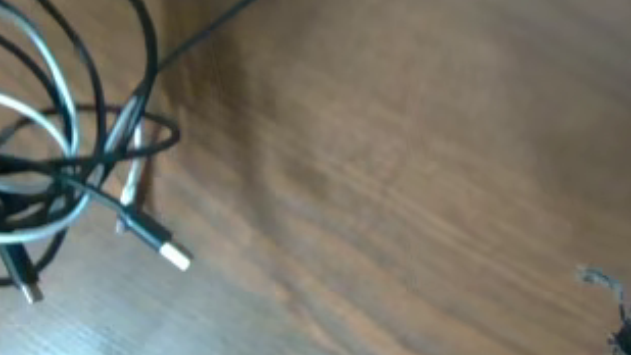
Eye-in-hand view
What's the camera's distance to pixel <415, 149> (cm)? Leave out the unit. 37.2
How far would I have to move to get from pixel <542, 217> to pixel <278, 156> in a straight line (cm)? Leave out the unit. 14.5
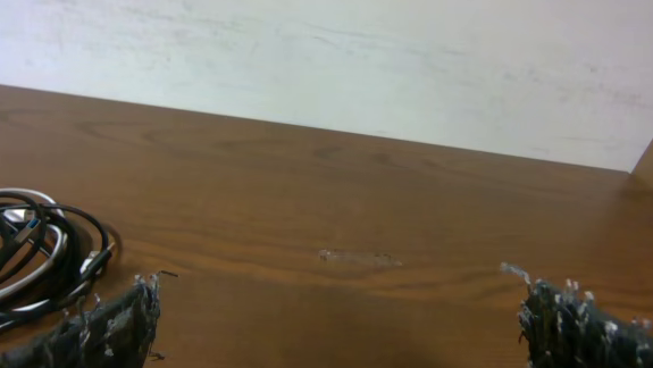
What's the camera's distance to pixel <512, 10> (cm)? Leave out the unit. 52.3
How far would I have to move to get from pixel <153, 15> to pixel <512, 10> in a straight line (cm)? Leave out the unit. 52.1
